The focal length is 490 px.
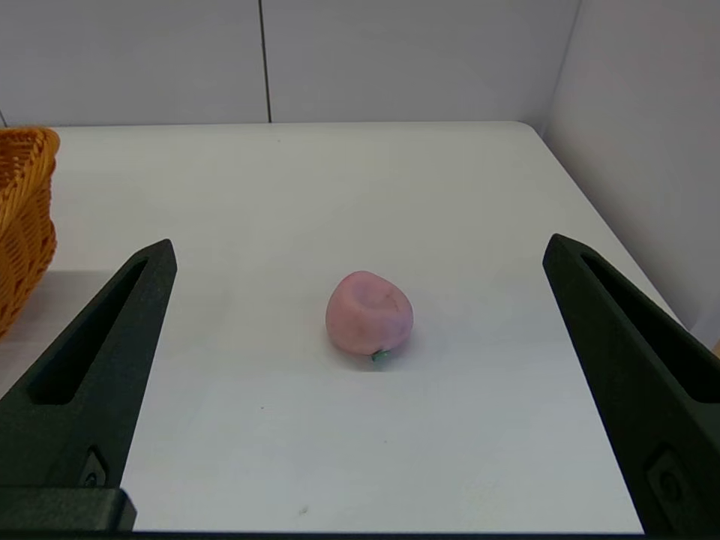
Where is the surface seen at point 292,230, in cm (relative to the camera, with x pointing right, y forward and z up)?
(-6.8, 47.3, 3.9)

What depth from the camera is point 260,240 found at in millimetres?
458

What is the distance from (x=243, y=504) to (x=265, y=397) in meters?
0.07

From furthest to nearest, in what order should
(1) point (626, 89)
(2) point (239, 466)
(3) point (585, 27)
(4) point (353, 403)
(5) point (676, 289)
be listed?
(3) point (585, 27) → (1) point (626, 89) → (5) point (676, 289) → (4) point (353, 403) → (2) point (239, 466)

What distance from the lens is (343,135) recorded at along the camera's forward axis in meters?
0.66

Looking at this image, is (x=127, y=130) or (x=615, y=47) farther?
(x=127, y=130)

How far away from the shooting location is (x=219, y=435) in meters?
0.29

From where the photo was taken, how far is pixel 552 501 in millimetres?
271

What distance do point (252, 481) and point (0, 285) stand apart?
19.6 cm

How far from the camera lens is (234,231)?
47.1cm

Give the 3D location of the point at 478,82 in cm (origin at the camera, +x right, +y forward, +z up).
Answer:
(15.8, 67.4, 25.4)

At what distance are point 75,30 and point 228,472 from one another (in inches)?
24.02

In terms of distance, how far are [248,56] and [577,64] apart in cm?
41.7

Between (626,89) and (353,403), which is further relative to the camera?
(626,89)

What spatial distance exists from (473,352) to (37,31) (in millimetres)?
664

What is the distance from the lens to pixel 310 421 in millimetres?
303

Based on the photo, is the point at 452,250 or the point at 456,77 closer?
the point at 452,250

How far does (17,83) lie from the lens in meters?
0.63

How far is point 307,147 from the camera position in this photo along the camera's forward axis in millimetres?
628

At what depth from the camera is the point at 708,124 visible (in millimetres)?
413

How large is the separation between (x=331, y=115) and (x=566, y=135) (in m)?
0.31

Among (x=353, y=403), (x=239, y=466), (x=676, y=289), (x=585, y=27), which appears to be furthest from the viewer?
(x=585, y=27)

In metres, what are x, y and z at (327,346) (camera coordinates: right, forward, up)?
(-0.025, 0.354, -0.056)
